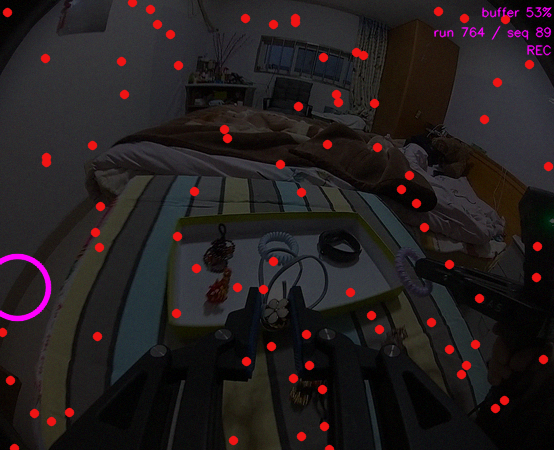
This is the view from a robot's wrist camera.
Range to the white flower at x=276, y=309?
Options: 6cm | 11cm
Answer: 11cm
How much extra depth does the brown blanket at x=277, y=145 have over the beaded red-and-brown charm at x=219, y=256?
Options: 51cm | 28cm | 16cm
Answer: 51cm
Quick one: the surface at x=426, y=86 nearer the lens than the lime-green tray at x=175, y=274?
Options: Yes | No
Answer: No
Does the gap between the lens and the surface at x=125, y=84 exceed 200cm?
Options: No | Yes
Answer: No
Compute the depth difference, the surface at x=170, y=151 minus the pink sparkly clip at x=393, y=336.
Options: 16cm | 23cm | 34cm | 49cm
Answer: 34cm
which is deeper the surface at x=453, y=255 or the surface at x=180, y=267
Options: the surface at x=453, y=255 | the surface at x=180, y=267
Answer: the surface at x=453, y=255
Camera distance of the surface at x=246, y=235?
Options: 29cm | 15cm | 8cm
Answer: 29cm
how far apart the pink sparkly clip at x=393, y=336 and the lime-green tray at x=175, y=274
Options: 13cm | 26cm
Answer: 26cm
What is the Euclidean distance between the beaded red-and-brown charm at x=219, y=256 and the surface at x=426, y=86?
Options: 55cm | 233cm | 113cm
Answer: 233cm
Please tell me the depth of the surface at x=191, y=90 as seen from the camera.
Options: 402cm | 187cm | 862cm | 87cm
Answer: 187cm
